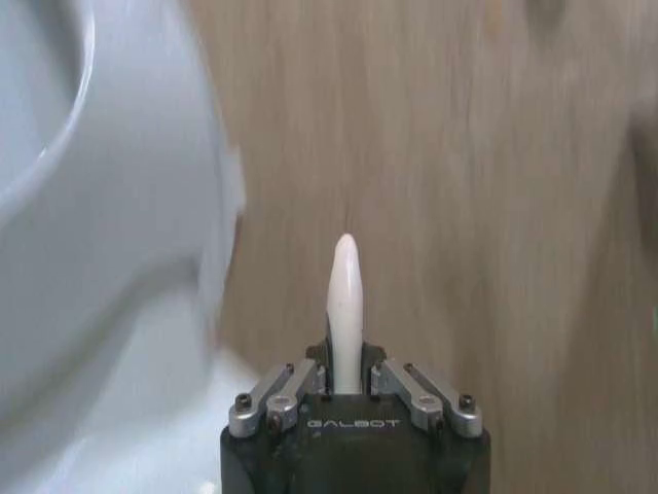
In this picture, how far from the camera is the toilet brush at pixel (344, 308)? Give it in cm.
18.0
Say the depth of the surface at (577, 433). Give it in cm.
39.3
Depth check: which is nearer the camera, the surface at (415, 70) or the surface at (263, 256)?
surface at (415, 70)
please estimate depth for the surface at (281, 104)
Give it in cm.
50.7
